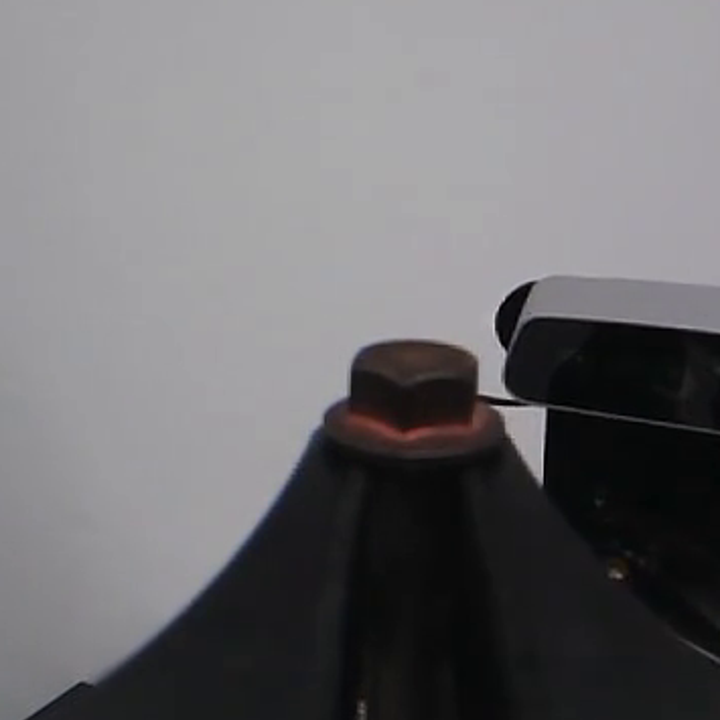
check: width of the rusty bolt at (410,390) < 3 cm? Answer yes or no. yes
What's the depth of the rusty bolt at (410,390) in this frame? about 10.6 cm
